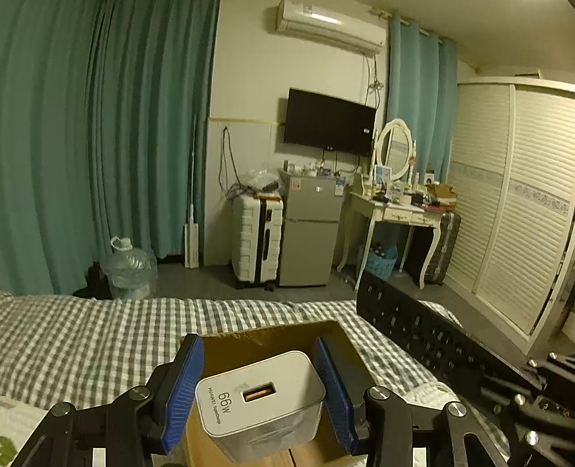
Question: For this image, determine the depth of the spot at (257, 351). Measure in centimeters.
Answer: About 34 cm.

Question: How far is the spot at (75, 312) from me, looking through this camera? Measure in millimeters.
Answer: About 400 mm.

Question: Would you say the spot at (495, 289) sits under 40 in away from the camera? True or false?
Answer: False.

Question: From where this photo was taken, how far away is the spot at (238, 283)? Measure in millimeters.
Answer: About 1977 mm.

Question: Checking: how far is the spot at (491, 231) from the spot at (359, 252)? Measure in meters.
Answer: About 1.24 m.

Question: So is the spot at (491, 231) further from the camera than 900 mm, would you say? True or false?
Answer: True.

